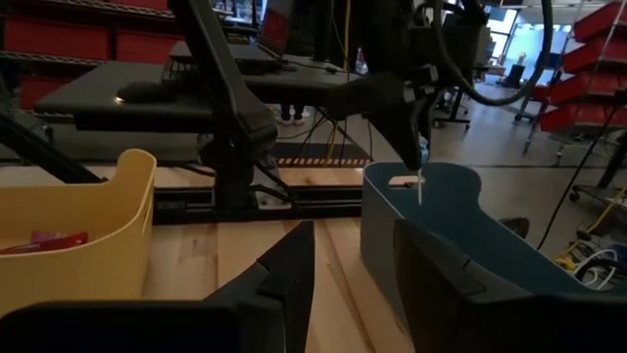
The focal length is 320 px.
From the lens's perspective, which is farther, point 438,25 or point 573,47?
point 573,47

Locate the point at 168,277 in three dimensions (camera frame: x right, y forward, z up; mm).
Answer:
(-167, 355, -111)

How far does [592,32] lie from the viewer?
3192 millimetres

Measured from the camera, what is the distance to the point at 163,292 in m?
0.335

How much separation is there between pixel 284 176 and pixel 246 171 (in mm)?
167

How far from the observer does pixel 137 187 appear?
369 millimetres

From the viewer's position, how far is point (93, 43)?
1875mm

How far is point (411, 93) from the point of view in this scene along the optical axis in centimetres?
28.7

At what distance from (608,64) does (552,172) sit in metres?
1.225

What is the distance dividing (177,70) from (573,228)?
278.6 cm

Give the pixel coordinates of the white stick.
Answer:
[419, 186]

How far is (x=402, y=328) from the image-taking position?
33.3 centimetres

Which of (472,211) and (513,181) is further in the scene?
(513,181)

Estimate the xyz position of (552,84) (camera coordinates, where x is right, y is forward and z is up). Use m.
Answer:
(2.715, 3.624, 1.071)

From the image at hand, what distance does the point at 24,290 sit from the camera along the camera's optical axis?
214 mm

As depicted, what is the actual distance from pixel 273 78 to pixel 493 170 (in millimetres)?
3072

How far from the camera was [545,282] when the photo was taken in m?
0.350

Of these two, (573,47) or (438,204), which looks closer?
(438,204)
